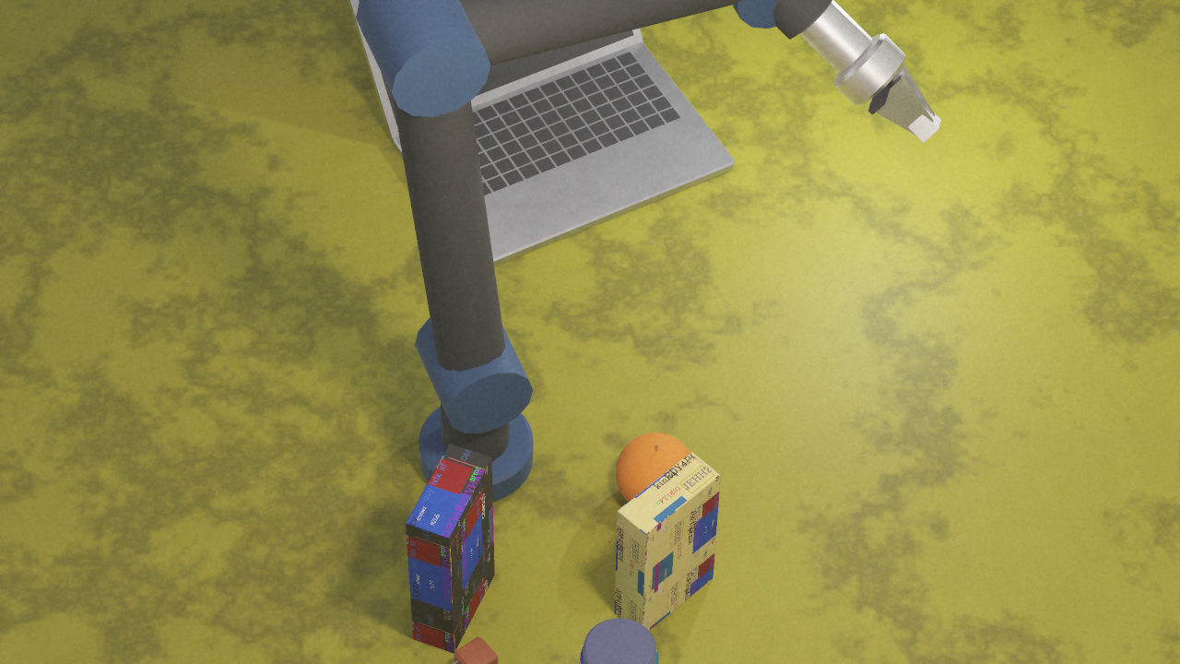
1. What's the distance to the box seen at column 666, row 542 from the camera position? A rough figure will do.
2.7m
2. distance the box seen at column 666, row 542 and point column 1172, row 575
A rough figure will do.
0.5m
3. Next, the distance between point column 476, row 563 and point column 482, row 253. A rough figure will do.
0.3m
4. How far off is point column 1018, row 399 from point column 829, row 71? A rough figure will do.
0.5m
